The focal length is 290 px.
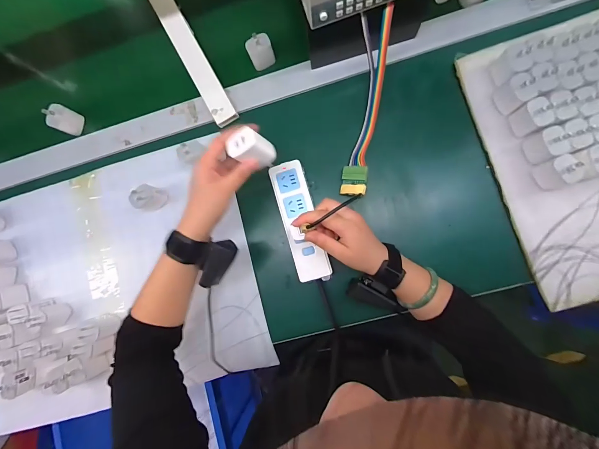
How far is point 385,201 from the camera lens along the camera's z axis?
1.583ft

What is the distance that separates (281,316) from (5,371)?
0.45 metres

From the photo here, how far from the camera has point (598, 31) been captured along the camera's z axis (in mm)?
396

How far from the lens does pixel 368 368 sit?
0.52 metres

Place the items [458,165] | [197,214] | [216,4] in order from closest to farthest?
[197,214] → [458,165] → [216,4]

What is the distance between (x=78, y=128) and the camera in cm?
54.9

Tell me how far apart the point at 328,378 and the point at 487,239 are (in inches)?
14.09

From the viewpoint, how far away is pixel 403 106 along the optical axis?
19.15 inches

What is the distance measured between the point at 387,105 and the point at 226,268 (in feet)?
1.20

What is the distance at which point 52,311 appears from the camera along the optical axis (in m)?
0.52

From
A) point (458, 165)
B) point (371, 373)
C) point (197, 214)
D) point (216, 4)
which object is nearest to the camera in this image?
point (197, 214)

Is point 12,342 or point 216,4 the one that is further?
point 216,4

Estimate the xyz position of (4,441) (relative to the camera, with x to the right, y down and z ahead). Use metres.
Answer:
(-0.768, 0.566, 0.768)

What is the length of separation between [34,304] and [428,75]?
77.8cm

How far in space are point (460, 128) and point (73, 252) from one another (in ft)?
2.29

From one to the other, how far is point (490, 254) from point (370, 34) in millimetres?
370

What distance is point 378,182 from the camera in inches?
19.00

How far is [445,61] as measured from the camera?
1.582ft

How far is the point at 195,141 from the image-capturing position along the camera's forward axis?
474 millimetres

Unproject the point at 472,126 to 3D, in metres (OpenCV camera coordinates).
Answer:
(0.275, -0.156, 0.468)

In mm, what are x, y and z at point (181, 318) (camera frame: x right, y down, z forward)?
(-172, 137, 429)

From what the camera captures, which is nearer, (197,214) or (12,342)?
(197,214)

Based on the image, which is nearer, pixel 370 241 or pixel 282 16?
pixel 370 241
